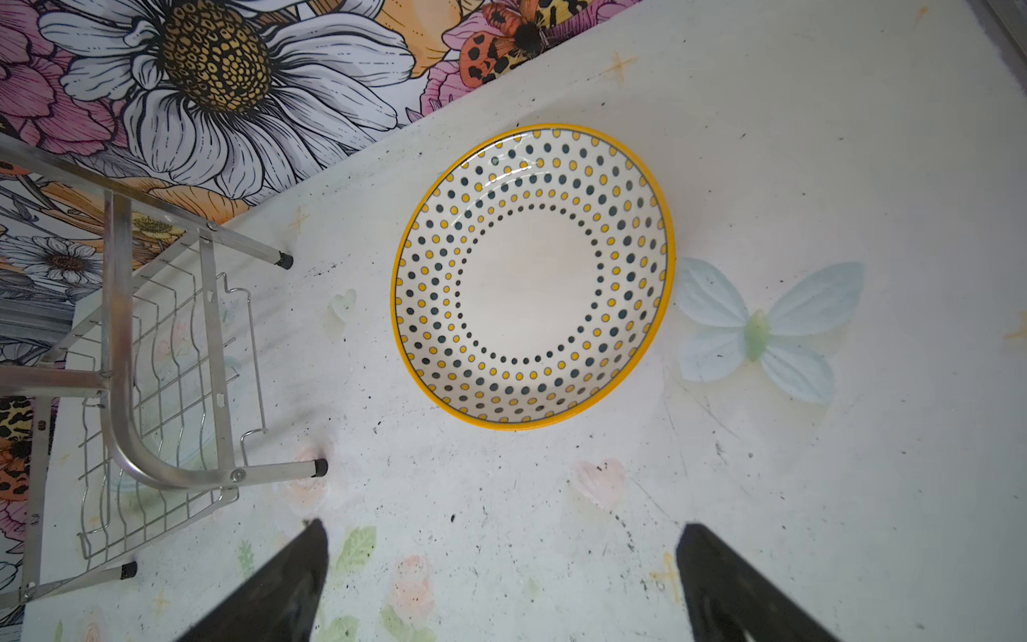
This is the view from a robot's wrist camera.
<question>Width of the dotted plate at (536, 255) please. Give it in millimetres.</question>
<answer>I'd say 202 mm.</answer>
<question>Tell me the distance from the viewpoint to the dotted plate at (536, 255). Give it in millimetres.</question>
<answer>That's 274 mm.</answer>
